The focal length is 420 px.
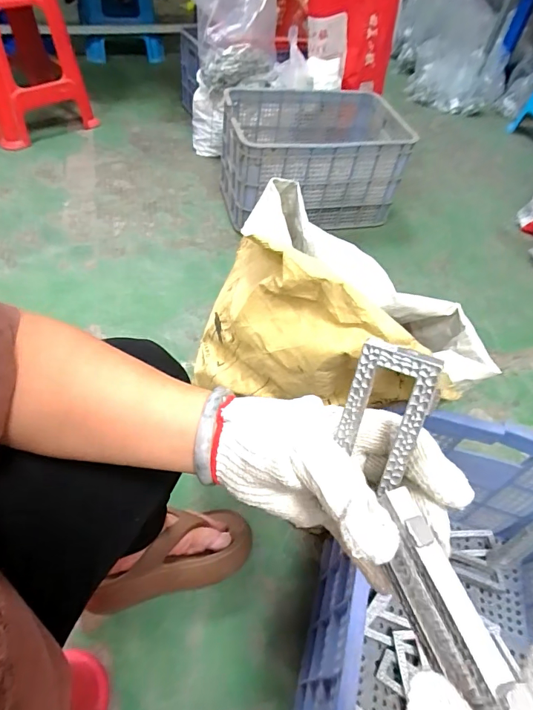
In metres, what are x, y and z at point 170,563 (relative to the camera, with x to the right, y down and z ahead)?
(-0.143, 0.305, 0.615)

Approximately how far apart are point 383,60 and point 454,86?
804mm

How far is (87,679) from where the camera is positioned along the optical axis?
578mm

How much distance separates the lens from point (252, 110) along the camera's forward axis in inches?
52.44

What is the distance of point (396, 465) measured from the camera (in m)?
0.239

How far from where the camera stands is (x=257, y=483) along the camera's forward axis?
25.8 centimetres

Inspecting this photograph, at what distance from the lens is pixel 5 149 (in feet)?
4.903

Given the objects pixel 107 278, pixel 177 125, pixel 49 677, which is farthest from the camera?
pixel 177 125

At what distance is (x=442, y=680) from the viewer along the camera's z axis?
0.196 metres

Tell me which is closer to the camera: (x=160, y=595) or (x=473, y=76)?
(x=160, y=595)

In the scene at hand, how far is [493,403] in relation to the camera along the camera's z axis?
3.178ft

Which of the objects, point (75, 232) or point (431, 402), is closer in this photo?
point (431, 402)

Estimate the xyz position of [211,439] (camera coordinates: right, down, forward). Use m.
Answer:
(-0.035, 0.053, 0.266)

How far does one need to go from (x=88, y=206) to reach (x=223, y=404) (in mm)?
1276

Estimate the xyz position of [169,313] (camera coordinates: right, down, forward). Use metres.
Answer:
(-0.262, -0.113, 1.118)

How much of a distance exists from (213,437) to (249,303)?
24.3cm

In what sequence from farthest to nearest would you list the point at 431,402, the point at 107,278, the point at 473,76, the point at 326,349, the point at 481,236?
the point at 473,76 > the point at 481,236 > the point at 107,278 > the point at 326,349 > the point at 431,402

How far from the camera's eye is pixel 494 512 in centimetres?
72.6

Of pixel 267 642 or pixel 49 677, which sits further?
pixel 267 642

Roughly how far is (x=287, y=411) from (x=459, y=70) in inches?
100.78

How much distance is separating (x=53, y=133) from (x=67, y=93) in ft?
0.509

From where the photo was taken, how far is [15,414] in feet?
0.872

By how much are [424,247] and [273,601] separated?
112.5 cm
